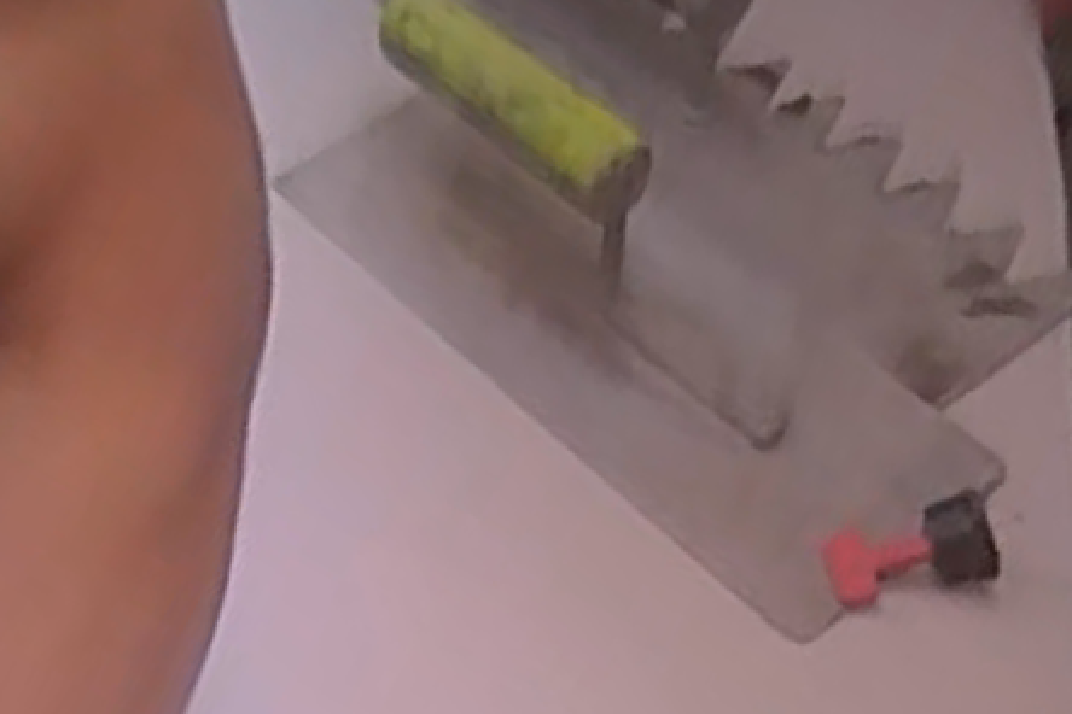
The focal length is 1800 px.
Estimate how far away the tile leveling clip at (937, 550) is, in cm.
58.2
